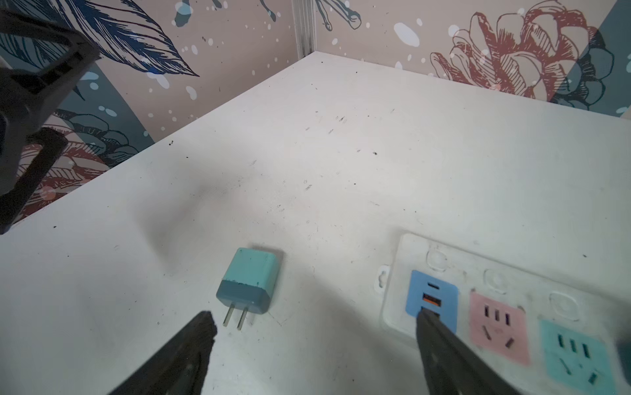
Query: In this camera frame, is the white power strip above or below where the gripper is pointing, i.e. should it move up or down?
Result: down
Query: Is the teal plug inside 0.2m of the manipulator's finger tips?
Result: yes
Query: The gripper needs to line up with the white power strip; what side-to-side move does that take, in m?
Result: right by 0.182m
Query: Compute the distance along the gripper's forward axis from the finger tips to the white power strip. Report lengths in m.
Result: 0.034m
